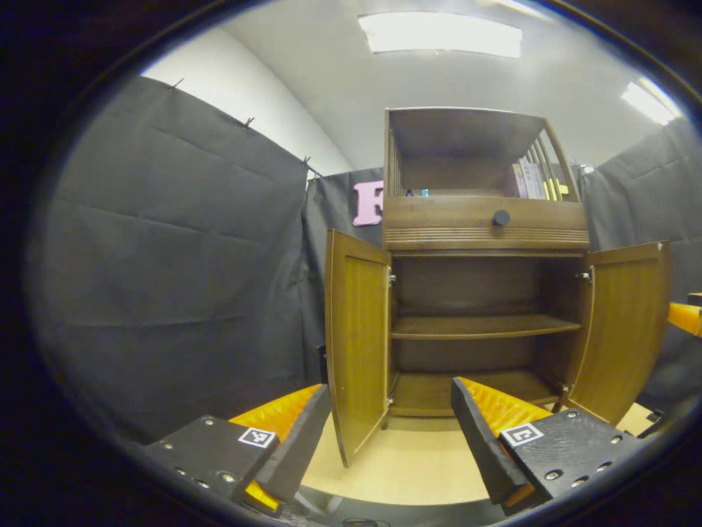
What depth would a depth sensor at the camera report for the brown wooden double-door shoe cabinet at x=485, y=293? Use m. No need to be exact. Roughly 0.27 m.
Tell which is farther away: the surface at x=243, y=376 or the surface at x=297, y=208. Looks like the surface at x=297, y=208.
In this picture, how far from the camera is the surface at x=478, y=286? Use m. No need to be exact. Looks like 0.27 m.
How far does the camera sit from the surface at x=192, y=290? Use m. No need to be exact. Approximately 0.27 m.
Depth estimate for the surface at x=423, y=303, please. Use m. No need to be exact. I'd estimate 0.28 m.
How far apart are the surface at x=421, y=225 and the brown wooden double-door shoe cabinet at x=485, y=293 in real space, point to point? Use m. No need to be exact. 0.16 m
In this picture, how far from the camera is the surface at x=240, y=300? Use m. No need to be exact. Roughly 0.34 m.
